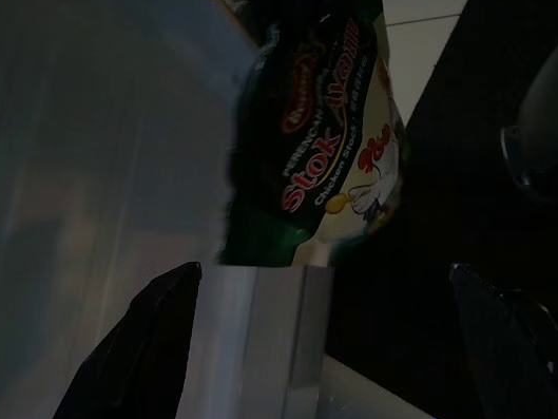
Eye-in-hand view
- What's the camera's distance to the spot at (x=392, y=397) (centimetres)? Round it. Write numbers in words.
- sixty-seven centimetres
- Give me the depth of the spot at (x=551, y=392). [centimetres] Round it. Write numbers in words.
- seven centimetres
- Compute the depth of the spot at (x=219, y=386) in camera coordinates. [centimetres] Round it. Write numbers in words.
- forty-four centimetres
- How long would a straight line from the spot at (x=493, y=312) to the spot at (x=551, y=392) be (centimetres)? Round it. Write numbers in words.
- two centimetres
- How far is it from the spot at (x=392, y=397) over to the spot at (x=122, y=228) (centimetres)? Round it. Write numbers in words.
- fifty-four centimetres
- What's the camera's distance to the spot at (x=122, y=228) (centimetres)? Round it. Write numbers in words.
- thirty-three centimetres
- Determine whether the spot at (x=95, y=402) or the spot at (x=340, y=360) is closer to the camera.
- the spot at (x=95, y=402)
